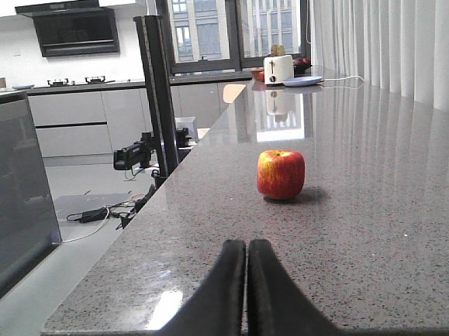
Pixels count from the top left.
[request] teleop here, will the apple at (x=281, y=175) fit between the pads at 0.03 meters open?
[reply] no
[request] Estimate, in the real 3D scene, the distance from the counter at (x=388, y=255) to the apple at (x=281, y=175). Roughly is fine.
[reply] I'd say 0.18 meters.
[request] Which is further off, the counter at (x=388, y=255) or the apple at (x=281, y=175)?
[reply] I'd go with the apple.
